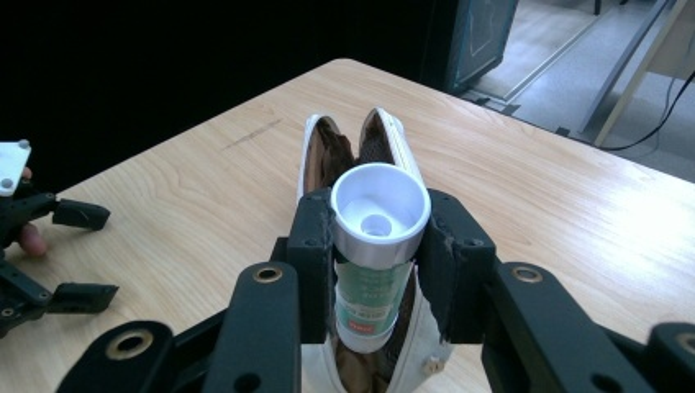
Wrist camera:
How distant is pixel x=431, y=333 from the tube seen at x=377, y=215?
0.087 meters.
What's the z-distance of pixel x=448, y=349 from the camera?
0.166 meters.
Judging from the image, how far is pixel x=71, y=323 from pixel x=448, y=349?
0.283 meters.
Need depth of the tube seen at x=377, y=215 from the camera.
0.107 meters.
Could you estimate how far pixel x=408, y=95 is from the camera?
0.504 meters.
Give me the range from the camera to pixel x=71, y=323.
0.273 meters.
